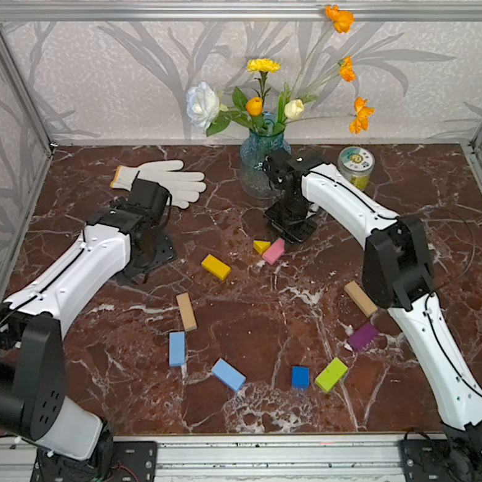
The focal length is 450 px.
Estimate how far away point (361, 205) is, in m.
0.711
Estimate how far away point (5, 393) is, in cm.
44.8
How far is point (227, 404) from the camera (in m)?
0.817
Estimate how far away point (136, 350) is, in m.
0.880
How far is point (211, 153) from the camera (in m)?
1.215
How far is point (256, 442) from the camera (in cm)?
78.7
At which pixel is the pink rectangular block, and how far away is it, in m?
(276, 251), 1.009 m
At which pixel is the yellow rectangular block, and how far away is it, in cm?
(217, 268), 98.7 cm
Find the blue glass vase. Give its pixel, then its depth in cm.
(255, 147), 103.2 cm
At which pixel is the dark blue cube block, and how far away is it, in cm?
(301, 375), 84.9 cm
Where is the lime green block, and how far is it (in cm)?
(335, 370), 84.8 cm
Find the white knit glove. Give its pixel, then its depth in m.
(184, 188), 1.151 m
